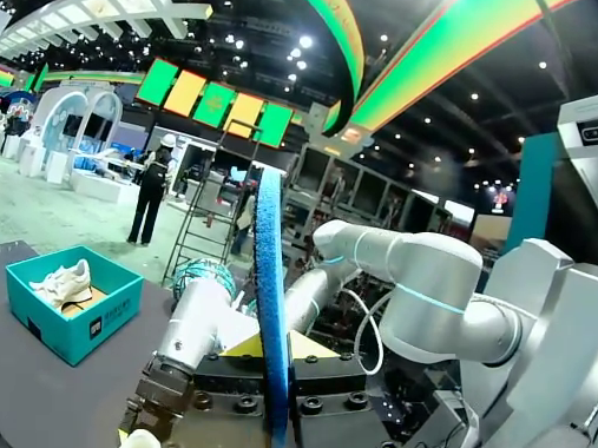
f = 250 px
What's the 3D distance the point at 237,267 to the insole near 270,314?
A string stretched from the point at 237,267 to the insole near 270,314 would measure 3.64 metres.
Find the difference in distance from the camera, the point at 498,205 versus the point at 374,52.
Taking the point at 374,52 as the reference, the point at 498,205 is farther away by 1.84 metres.
From where this photo was taken, how far away is the insole near 270,314?
The estimated depth of the insole near 270,314 from the camera is 0.08 metres.
Tell me which of the point at 148,256 and the point at 380,97 is more distant from the lens.
Of the point at 148,256 and the point at 380,97, the one sitting further away is the point at 380,97.
